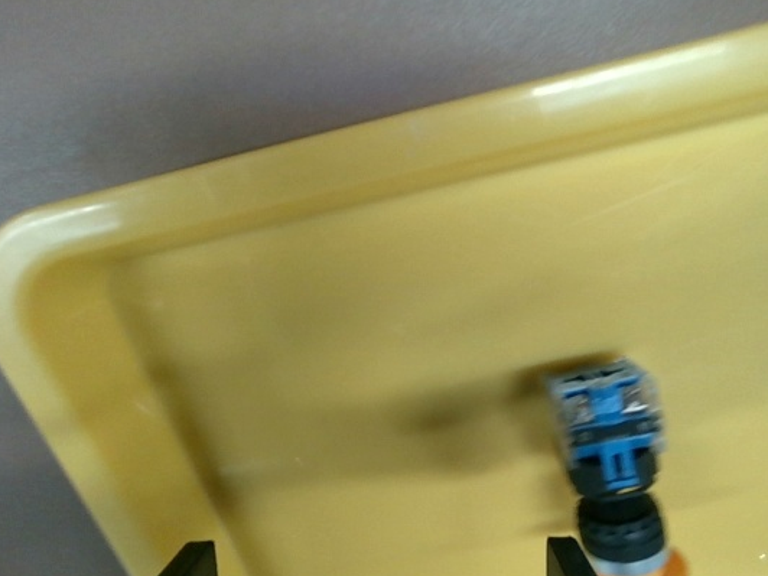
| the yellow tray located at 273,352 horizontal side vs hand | left |
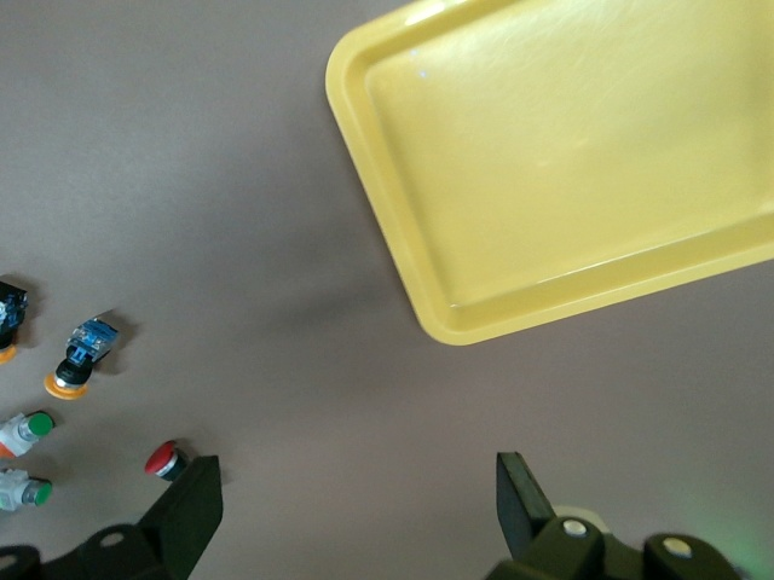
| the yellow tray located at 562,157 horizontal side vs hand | right |
